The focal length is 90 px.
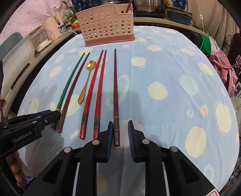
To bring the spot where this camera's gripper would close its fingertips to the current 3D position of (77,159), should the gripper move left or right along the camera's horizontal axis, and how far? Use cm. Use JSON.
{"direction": "left", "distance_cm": 3.8}

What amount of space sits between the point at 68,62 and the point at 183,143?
0.348 metres

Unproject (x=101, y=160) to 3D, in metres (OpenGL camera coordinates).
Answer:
(-0.016, -0.048, -0.064)

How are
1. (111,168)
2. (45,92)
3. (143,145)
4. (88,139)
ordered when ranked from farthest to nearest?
(45,92) > (88,139) > (111,168) > (143,145)

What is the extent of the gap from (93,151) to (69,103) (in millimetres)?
126

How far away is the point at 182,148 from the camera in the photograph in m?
0.093

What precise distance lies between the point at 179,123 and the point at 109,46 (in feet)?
0.918

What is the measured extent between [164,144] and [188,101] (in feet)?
0.276

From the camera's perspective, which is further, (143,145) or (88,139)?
(88,139)

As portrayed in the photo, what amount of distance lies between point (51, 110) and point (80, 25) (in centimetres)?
28.5

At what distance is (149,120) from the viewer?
123 mm

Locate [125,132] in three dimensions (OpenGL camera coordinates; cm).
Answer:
(0.6, -4.1, -11.9)

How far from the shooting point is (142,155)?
6.5 cm

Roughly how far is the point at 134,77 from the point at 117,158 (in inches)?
5.39

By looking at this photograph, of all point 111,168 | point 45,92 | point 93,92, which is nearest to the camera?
point 111,168

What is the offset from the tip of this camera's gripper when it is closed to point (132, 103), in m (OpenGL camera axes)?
(0.016, 0.033, -0.011)

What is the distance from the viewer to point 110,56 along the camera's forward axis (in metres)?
0.220

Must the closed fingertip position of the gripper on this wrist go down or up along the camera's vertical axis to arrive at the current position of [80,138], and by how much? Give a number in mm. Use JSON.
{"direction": "down", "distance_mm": 19}

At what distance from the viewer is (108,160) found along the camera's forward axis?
6.5 cm

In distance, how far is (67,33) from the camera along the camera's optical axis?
1.521 feet

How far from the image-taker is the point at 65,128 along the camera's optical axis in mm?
132

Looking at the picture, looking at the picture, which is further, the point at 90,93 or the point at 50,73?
the point at 50,73

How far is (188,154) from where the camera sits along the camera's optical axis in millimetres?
87

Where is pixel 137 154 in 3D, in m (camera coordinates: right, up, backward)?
(0.013, -0.043, -0.065)

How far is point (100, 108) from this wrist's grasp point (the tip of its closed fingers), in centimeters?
4.4

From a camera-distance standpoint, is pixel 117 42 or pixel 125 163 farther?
pixel 117 42

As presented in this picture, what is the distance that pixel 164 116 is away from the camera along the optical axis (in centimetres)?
12.2
